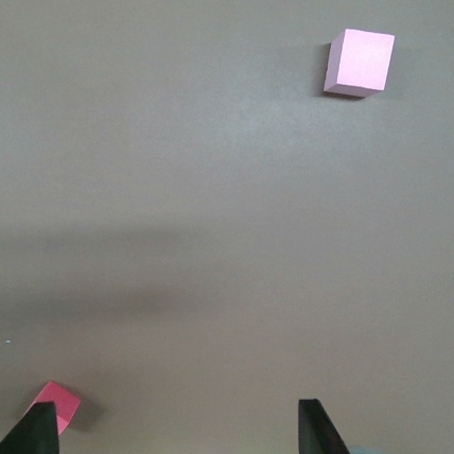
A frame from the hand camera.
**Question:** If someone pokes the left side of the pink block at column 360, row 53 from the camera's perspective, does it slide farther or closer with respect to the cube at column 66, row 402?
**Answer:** farther

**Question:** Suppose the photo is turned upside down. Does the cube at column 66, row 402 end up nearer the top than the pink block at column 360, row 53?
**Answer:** yes

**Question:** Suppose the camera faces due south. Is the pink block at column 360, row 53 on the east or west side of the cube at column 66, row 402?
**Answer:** west

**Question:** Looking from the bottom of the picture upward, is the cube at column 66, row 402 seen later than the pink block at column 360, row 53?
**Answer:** no

